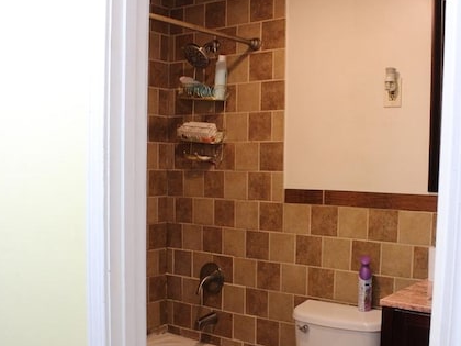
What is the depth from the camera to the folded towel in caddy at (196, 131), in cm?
286.5
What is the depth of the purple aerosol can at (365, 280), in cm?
243.9
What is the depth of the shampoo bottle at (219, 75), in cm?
278.3
